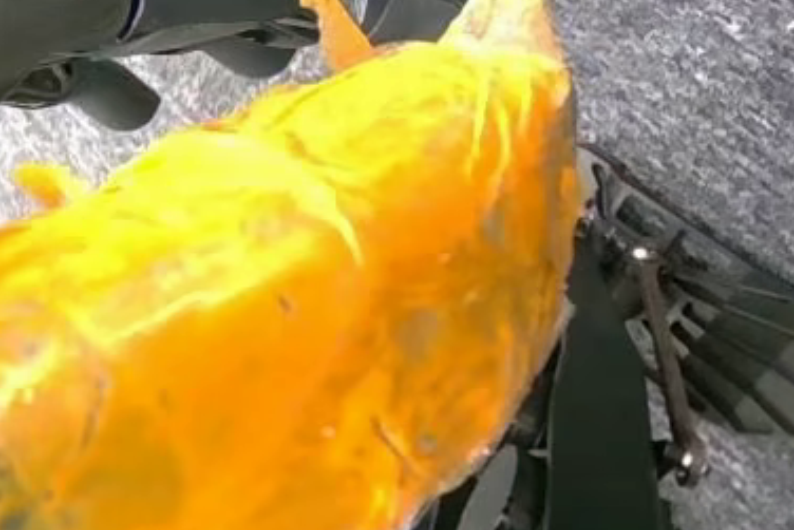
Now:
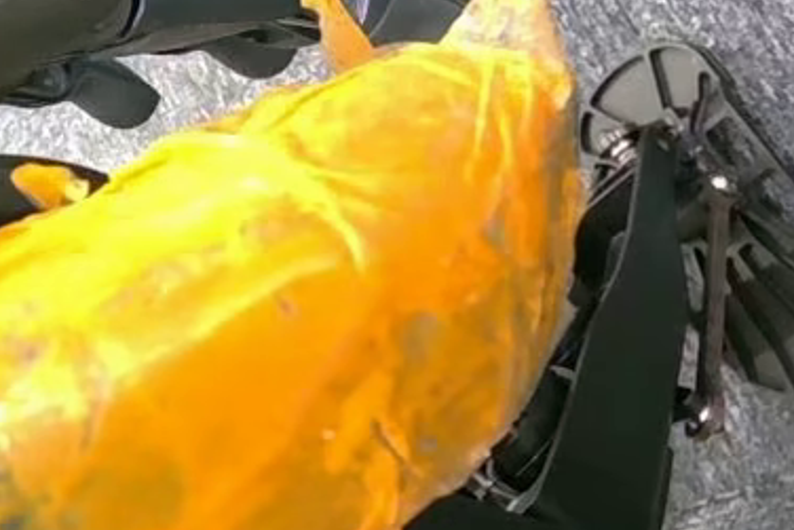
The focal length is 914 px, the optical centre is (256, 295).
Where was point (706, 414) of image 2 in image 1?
[689, 459]
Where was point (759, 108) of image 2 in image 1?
[654, 181]
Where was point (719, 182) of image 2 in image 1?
[640, 253]
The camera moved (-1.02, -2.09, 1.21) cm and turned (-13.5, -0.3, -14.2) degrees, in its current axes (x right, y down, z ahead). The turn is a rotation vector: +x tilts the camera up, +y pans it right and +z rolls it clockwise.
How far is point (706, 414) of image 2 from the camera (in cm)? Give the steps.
Same point in image 1: (689, 459)
Lens distortion: small
Without the rotation = (689, 459) rotated by (13.5, 0.3, 14.2) degrees = (657, 343)
Disparity in y = 343 - 414 = -71 px
Pixels from centre = 343 - 295 = 48 px
Depth = (focal length · move down - pixels from centre · move ahead) / disparity = (914 · (-2.09) - 48 · 1.21) / (-71) = (-1910.26 - 58.08) / (-71) = -1968.34 / (-71) = 27.7 cm
